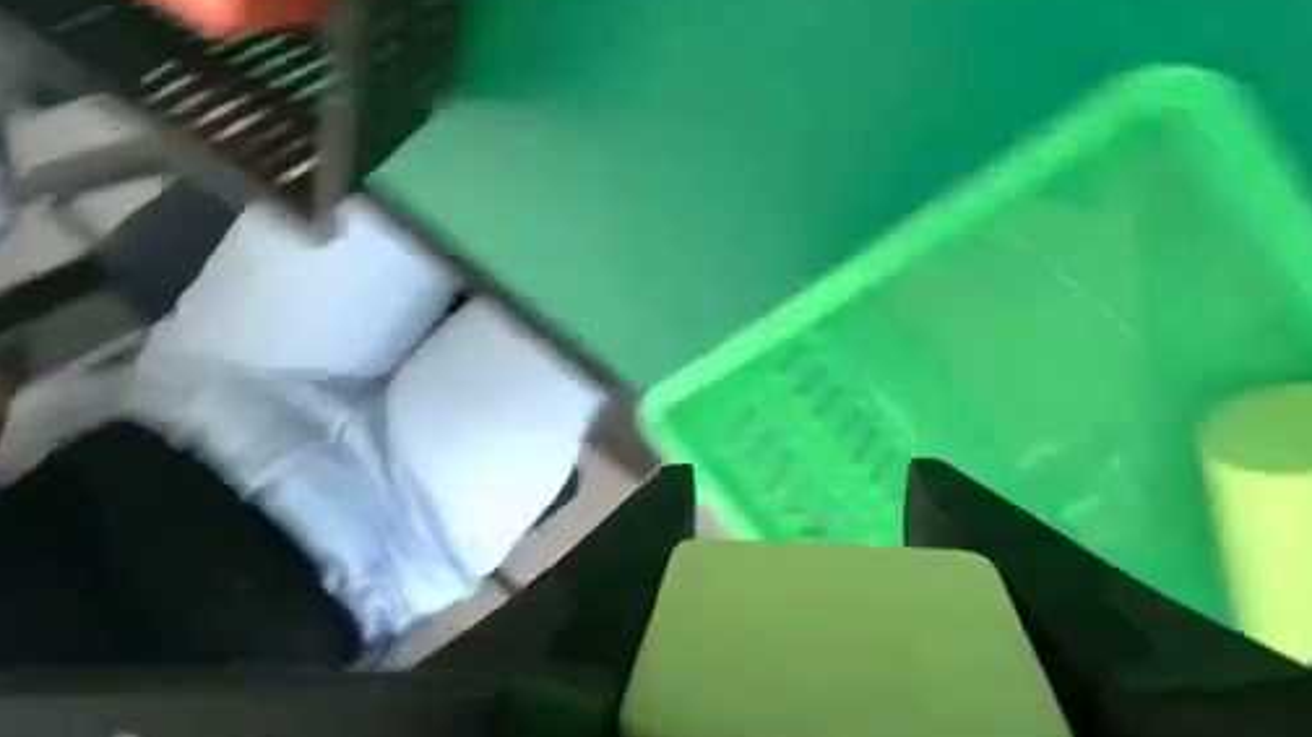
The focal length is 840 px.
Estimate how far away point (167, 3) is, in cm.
22.6
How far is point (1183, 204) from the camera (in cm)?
15.6
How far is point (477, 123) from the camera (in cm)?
23.2
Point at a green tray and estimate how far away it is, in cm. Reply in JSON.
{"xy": [1123, 282], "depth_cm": 16.7}
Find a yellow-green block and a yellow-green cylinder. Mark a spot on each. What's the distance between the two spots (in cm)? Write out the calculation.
Yellow-green block: pixel (839, 688), depth ≈ 5.8 cm
Yellow-green cylinder: pixel (1295, 441), depth ≈ 14.8 cm
Gap across the image ≈ 9.5 cm
Depth gap = 14.8 - 5.8 = 9.0 cm
Total distance = sqrt(gap across the image^2 + depth gap^2) = sqrt(9.5^2 + 9.0^2) = 13.1 cm
